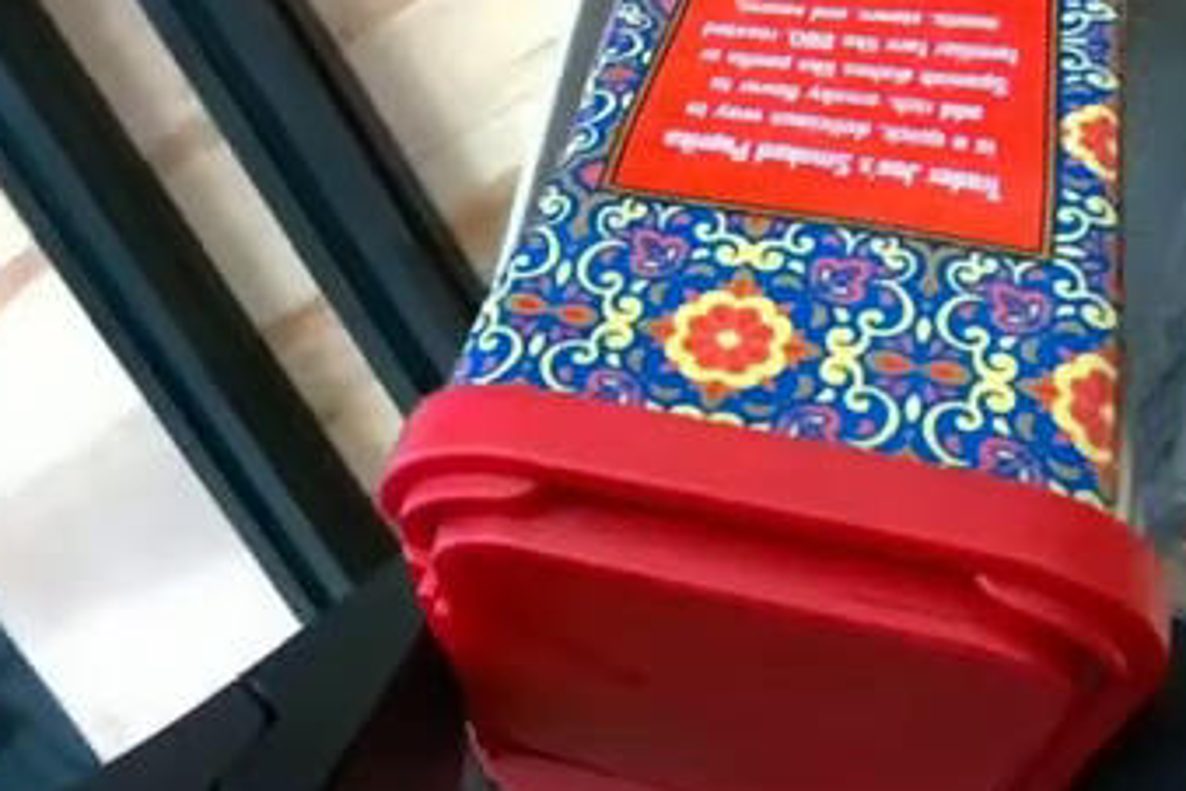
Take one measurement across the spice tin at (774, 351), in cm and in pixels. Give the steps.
Actual span ~ 4.0 cm
Opposite edges: (464, 365), (1115, 337)
Span in the image = sqrt((1115 - 464)**2 + (365 - 337)**2) = 652 px
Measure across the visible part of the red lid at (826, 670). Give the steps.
Actual span ~ 4.4 cm
Opposite edges: (420, 594), (1117, 726)
Span in the image = sqrt((1117 - 420)**2 + (726 - 594)**2) = 709 px
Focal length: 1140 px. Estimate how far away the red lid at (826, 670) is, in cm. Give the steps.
Distance from the camera = focal length * actual span / span in the image = 1140 * 4.4 / 709 = 7.1 cm
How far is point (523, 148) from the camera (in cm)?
21.6
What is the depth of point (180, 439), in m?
0.244
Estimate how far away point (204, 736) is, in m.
0.067
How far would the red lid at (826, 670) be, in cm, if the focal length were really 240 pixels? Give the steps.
Distance from the camera = focal length * actual span / span in the image = 240 * 4.4 / 709 = 1.5 cm
